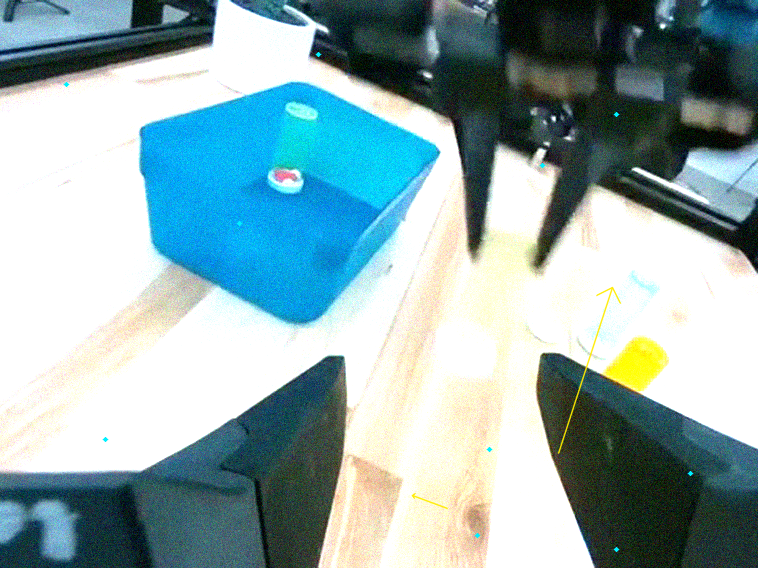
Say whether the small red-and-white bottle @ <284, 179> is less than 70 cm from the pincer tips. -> yes
